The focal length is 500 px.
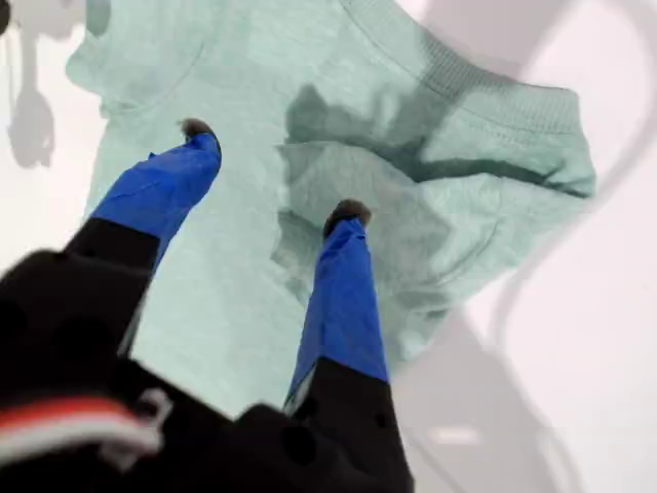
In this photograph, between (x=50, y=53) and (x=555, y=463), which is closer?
(x=555, y=463)

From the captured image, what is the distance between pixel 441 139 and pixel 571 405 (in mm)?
124

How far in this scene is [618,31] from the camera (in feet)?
0.60

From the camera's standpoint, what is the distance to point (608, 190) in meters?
0.19

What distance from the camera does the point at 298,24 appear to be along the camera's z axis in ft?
0.77

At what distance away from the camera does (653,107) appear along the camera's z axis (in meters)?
0.18

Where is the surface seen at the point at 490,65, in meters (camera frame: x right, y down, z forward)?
(0.064, -0.071, 0.198)

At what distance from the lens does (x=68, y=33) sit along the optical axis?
1.005 ft

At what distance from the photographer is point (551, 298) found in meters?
0.21

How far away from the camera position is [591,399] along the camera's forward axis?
20.9 centimetres

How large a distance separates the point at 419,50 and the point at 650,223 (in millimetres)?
112

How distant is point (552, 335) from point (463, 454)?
0.07 meters

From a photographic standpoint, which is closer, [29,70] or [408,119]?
[408,119]

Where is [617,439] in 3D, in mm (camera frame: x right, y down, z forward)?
(119, 79, 207)

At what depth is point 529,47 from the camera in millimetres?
191

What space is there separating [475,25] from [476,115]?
1.34 inches

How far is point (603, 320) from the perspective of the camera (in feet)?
0.66

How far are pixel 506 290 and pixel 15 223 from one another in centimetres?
35.0

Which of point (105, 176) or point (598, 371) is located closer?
point (598, 371)

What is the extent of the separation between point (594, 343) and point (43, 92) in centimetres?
34.7

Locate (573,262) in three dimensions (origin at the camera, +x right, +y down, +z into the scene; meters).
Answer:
(0.099, 0.006, 0.203)
